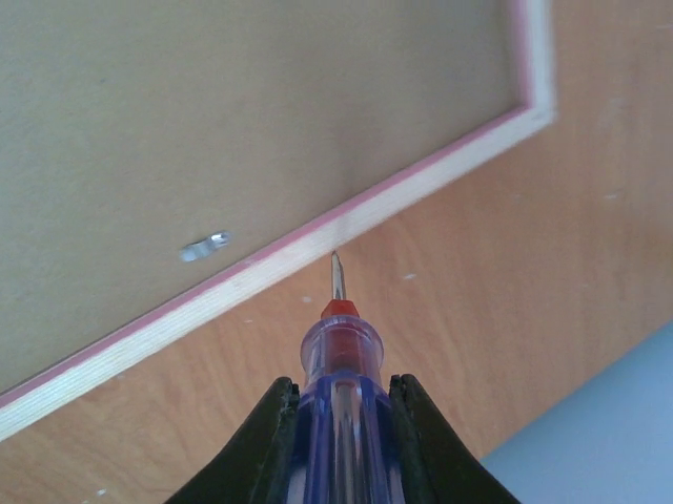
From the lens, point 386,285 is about 259 mm away.
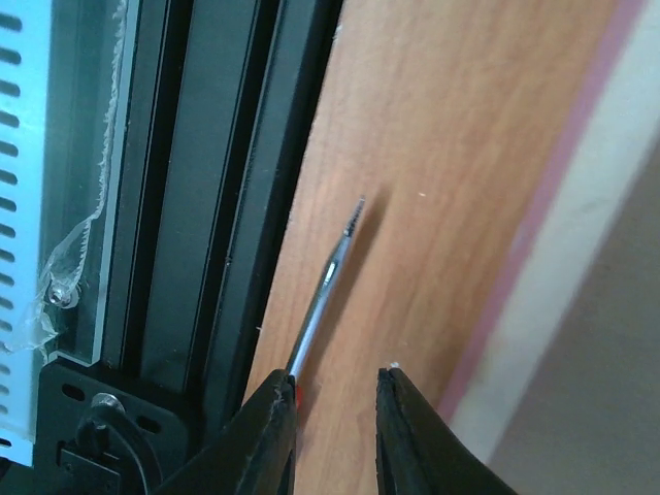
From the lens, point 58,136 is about 147 mm away.
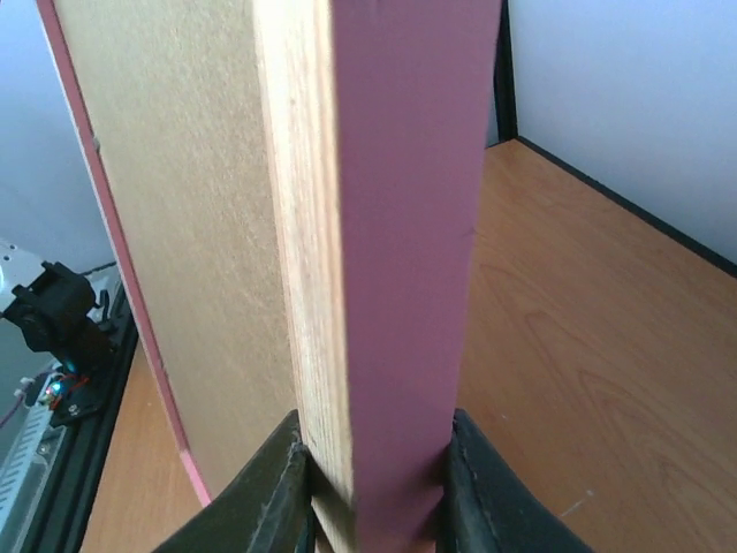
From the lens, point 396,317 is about 59 mm away.
